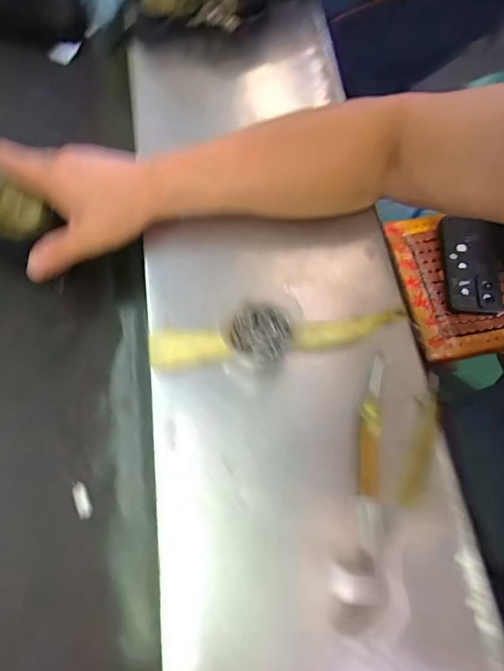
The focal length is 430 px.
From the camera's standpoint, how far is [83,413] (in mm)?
378

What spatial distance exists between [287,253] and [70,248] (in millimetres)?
190

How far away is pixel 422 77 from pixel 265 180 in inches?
22.42

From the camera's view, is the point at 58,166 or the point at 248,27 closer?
the point at 58,166

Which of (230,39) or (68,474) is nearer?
(68,474)

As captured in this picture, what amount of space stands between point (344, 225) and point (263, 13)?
0.991 feet

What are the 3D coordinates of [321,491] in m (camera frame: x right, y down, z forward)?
(0.052, 0.118, 0.324)

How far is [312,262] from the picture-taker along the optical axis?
39.9 cm

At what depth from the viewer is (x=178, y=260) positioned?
0.389m

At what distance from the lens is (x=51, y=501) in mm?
353

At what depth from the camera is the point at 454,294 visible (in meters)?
0.640

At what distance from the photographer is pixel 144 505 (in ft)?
1.207

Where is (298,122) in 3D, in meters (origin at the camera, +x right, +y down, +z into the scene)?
(0.040, -0.183, 0.367)

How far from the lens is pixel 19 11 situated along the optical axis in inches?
19.90

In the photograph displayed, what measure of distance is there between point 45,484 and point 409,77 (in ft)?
2.704

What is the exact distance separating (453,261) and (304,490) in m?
0.486

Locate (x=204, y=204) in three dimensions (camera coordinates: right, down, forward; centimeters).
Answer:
(-4.3, -11.9, 38.9)

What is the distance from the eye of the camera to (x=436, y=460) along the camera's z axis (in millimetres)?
328

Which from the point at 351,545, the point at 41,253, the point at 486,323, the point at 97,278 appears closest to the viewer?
the point at 351,545

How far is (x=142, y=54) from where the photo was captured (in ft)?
1.646

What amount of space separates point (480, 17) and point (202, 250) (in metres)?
0.672

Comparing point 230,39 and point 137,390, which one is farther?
point 230,39

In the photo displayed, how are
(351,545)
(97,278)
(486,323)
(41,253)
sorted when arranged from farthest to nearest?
(486,323) > (97,278) > (41,253) > (351,545)
